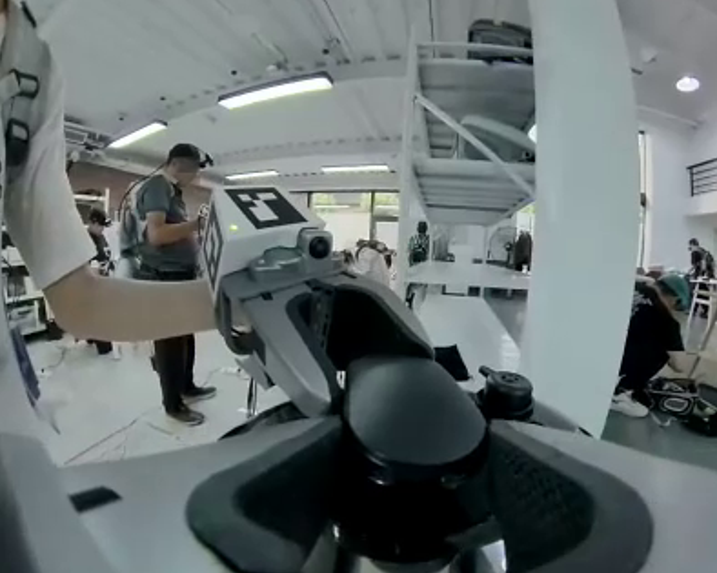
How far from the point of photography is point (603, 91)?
473 millimetres

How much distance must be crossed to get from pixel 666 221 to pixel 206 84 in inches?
319.73

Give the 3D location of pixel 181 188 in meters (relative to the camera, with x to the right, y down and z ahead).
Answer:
(-1.152, -0.614, 1.627)

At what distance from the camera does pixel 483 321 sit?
189.6 cm

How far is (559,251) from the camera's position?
0.594m

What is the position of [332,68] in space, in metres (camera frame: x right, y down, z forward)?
(-0.345, -2.130, 2.333)

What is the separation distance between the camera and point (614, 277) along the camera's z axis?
53.2 cm

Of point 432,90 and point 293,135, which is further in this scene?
point 293,135

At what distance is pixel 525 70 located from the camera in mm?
761

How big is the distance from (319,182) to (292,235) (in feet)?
18.527

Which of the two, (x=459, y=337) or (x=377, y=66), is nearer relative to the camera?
(x=459, y=337)

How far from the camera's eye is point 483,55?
0.793m

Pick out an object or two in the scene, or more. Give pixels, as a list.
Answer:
- lid valve (504, 388)

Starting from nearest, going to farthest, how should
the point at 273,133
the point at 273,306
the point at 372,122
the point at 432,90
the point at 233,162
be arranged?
the point at 273,306 < the point at 432,90 < the point at 372,122 < the point at 273,133 < the point at 233,162

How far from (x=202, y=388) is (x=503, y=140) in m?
2.547

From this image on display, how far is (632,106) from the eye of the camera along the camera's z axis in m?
0.441

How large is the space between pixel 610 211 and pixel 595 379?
47.8 cm

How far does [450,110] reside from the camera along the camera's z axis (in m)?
1.216
